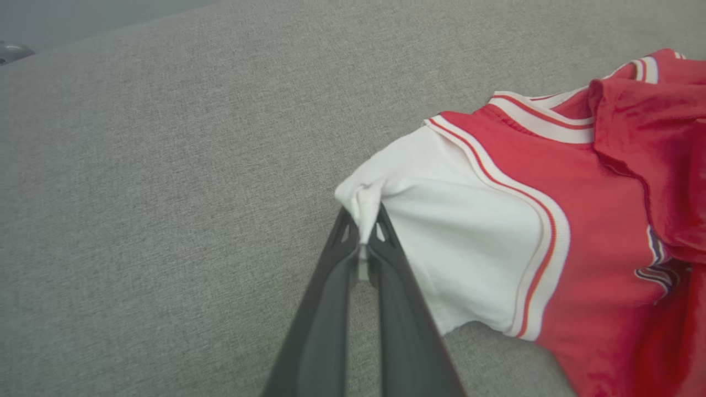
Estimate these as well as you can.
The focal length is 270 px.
Q: Distance of the surface at [561, 292] from the lens (millimetres)? Digits only.
A: 145
Q: More than 100mm between the camera and the surface at [67, 207]? True or false?
A: true
Q: Would you say the surface at [253, 48] is behind the surface at [466, 315], depth-wise, from the camera's view? True or false?
A: true
Q: Depth estimate for the surface at [105, 50], please. (Unit: millimetres) Digits only.
A: 229
Q: Estimate how far from the lens the surface at [239, 227] is. (Unit: millimetres) Digits only.
A: 166
Q: Distance of the surface at [637, 266] from the lens (millimetres)? Digits only.
A: 153
